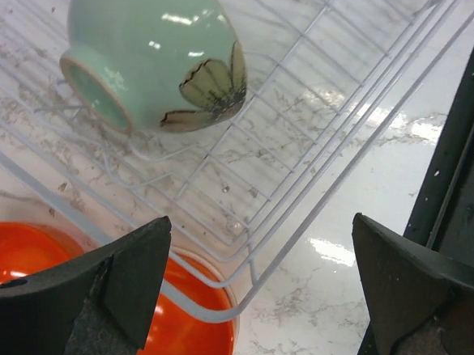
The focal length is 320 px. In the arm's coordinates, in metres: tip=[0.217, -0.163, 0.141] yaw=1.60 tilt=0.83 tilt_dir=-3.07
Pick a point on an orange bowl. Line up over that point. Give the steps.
Orange bowl: at (182, 340)
Spot straight below the gripper: (270, 197)
Gap right in the image ≈ -0.069 m
Gap up in the image ≈ -0.110 m
Image right, in the arm's axes = (cos(yaw), sin(yaw)) = (cos(1.60), sin(1.60)) = (-0.029, 1.000)
Image up, in the arm's axes = (-sin(yaw), cos(yaw)) = (-1.000, -0.029)
Move = gap right × image right + gap up × image up = -0.069 × (-0.029, 1.000) + (-0.110) × (-1.000, -0.029) = (0.112, -0.066) m
New position = tip + move = (0.217, -0.163) + (0.112, -0.066) = (0.329, -0.229) m
Distance to move = √(0.112² + (-0.066)²) = 0.130 m
Lined up to begin with (within 0.02 m)? 0.130 ≥ 0.02, so no
